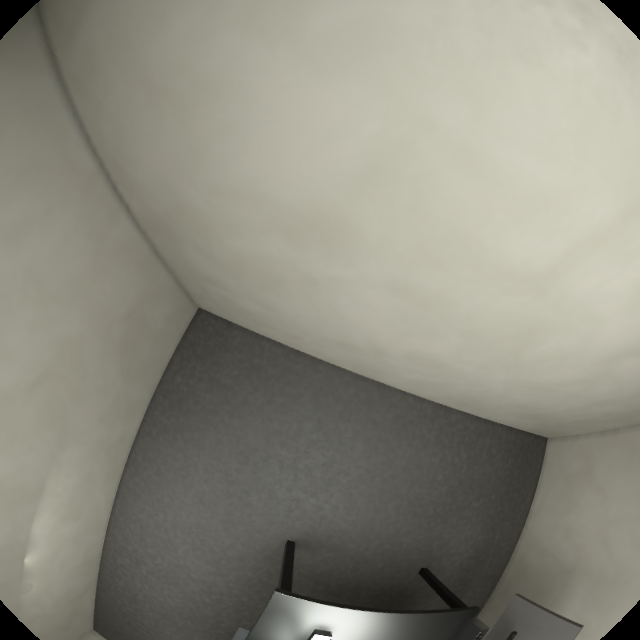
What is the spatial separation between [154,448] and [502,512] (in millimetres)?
3001

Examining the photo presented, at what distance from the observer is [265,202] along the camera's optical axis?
666 mm

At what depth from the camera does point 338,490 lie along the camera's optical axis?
5.013ft

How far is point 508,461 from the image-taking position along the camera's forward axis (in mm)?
1599

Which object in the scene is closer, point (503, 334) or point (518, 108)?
point (518, 108)

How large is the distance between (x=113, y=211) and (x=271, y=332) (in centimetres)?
127.6

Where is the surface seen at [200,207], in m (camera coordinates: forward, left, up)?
(0.782, 0.424, 0.399)

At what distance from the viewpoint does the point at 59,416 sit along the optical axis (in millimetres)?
790

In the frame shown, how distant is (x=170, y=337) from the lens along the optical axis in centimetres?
174.2

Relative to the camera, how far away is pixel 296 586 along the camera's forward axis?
46.06 inches

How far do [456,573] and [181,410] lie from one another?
2714 millimetres

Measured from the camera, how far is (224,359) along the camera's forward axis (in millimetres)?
1856

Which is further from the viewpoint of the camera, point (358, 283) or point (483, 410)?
point (483, 410)

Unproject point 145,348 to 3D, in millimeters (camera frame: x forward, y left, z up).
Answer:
(1477, 1203, -196)

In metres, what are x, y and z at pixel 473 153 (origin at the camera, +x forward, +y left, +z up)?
(0.332, -0.274, 0.297)

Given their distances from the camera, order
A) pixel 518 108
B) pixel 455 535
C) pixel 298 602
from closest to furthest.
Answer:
pixel 518 108
pixel 298 602
pixel 455 535

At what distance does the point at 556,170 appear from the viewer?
25.9 cm

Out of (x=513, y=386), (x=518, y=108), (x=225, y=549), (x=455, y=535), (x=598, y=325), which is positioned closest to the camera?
(x=518, y=108)

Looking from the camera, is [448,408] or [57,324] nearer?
[57,324]

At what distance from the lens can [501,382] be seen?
1065 millimetres

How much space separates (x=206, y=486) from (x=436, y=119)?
219.0 cm

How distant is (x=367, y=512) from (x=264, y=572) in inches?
36.76

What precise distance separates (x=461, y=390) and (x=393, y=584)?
168.7cm
